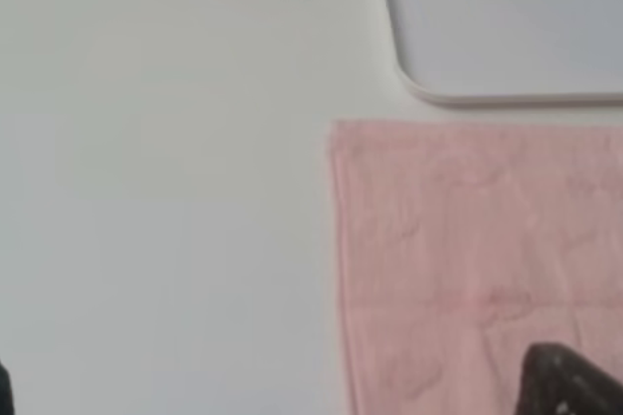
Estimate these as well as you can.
remaining end effector advance to the pink towel seen at x=492, y=241? Answer in cm. Number only. Answer: 28.7
Please report the left/right offset of the pink towel seen at x=492, y=241 from the gripper. Answer in cm. Answer: right: 13.6
